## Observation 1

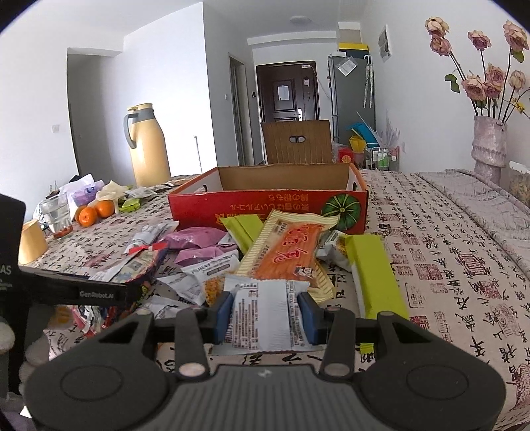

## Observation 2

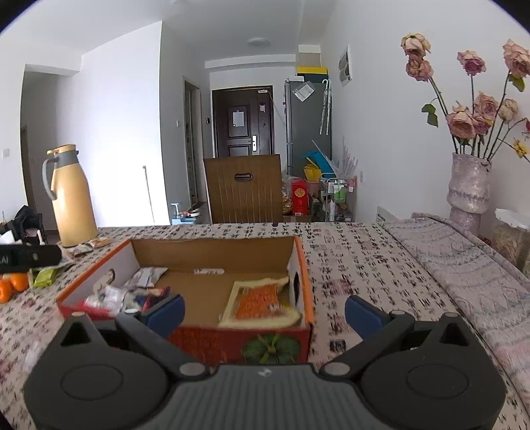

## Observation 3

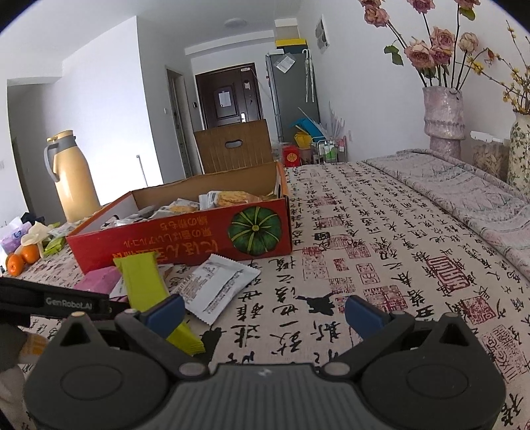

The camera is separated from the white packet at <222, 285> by 23.3 centimetres.
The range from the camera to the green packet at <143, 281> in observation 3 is 18.6 centimetres.
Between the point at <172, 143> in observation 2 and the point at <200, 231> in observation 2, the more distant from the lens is the point at <172, 143> in observation 2.
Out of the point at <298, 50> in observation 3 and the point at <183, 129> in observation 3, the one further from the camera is the point at <183, 129> in observation 3.
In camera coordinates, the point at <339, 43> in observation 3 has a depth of 136.0 centimetres.
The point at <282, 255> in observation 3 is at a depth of 28.4 centimetres.
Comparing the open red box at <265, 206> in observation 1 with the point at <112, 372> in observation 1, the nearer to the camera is the point at <112, 372> in observation 1.
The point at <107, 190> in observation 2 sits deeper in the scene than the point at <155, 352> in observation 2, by 260.8 centimetres.
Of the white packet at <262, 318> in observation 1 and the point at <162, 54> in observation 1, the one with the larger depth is the point at <162, 54> in observation 1.
